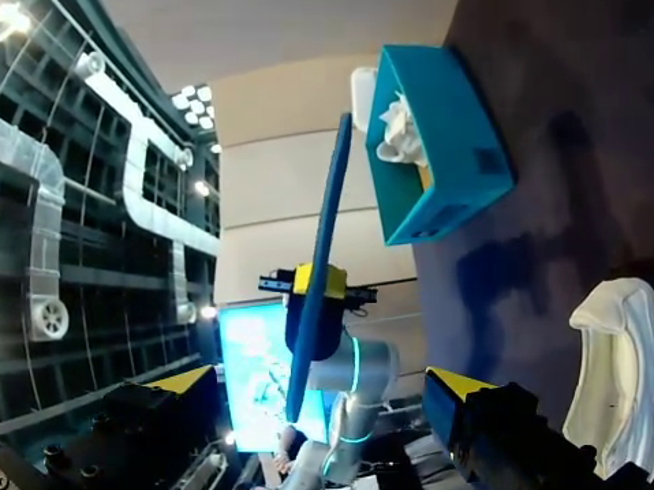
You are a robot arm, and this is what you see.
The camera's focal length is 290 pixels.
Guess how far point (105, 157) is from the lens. 3939 mm.
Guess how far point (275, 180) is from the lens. 2394 mm.
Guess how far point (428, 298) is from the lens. 825 mm.
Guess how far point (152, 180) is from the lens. 5105 mm.
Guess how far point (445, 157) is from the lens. 361 mm.
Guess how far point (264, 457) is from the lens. 1977 mm.
